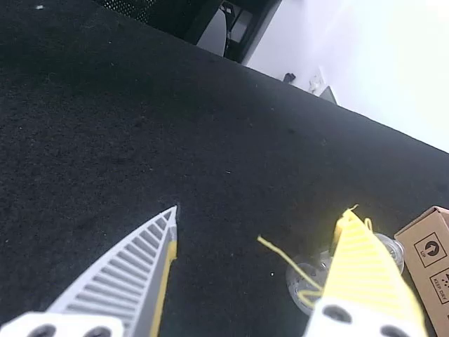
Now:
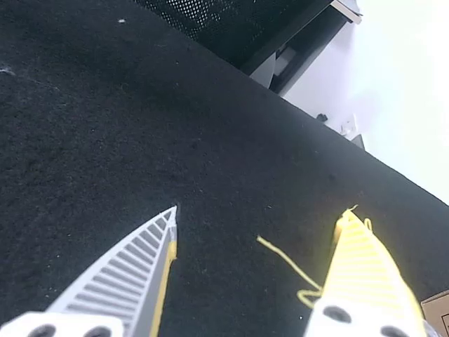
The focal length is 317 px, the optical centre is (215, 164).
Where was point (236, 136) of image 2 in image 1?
[185, 108]
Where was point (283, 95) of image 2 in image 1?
[246, 62]
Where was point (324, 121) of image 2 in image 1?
[292, 79]
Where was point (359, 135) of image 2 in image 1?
[328, 87]
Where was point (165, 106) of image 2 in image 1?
[101, 89]
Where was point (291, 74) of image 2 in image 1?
[251, 38]
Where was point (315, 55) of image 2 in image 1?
[271, 14]
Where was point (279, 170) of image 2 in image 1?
[236, 134]
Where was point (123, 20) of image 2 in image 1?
[42, 6]
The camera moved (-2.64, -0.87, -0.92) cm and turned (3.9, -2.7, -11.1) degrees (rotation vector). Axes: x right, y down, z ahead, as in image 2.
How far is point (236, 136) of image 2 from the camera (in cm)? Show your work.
Same point in image 1: (185, 108)
Lens distortion: small
Without the rotation = (185, 108) rotated by (-3.9, 2.7, 11.1) degrees = (209, 127)
Parallax in x = 209 − 236 = -27 px
Pixels from centre = 209 − 215 = -6 px
Depth = (focal length × move right − pixels from centre × move ahead) / parallax = (317 × (-2.64) − (-6) × (-0.92)) / (-27) = (-836.88 − 5.52) / (-27) = -842.4 / (-27) = 31.2 cm
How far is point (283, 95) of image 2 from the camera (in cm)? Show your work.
Same point in image 1: (246, 62)
Lens distortion: small
Without the rotation = (246, 62) rotated by (-3.9, 2.7, 11.1) degrees = (277, 94)
Parallax in x = 277 − 283 = -6 px, too small to triangulate
Estimated depth ≈ 186.1 cm
